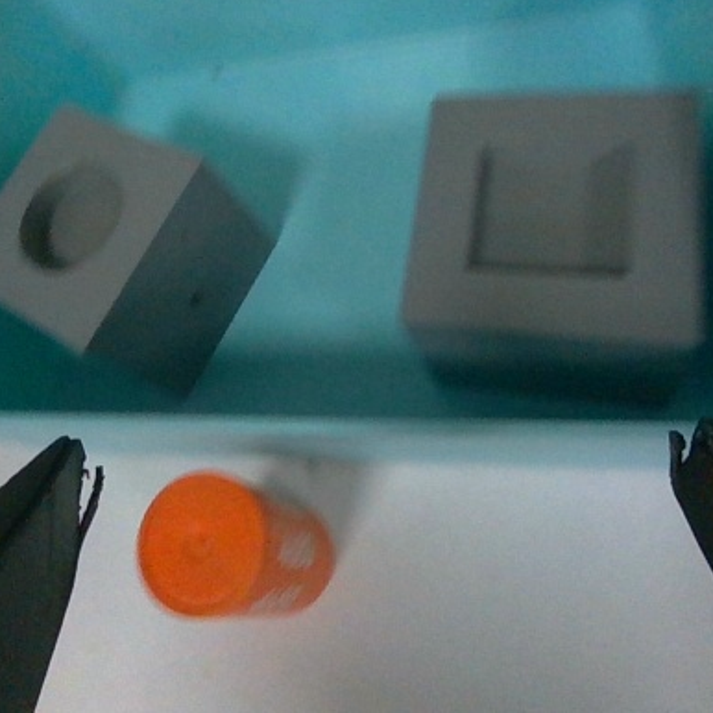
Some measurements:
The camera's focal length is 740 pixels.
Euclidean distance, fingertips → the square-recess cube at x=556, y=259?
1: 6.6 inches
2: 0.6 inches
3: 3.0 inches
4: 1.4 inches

1

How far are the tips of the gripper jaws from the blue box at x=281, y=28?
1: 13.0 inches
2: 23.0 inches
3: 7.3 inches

1

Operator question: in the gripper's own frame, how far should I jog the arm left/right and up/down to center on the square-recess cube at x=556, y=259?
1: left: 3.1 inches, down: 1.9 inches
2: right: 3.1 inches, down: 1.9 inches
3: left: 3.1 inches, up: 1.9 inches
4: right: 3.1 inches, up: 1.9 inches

2

